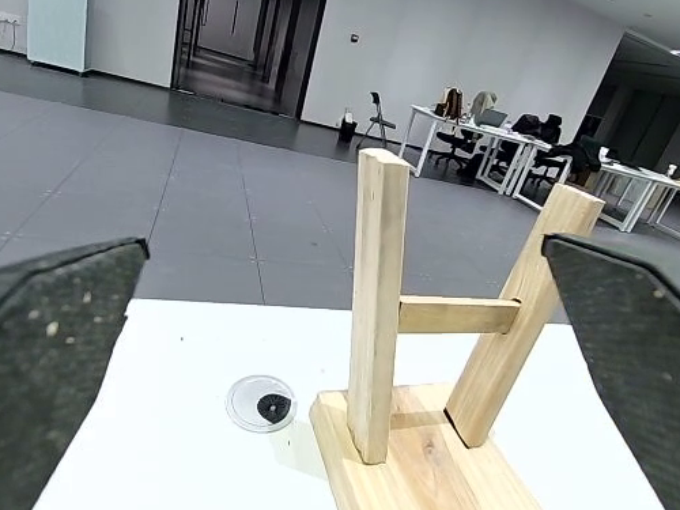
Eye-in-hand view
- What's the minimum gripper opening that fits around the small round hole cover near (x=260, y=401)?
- Roughly 0.05 metres.
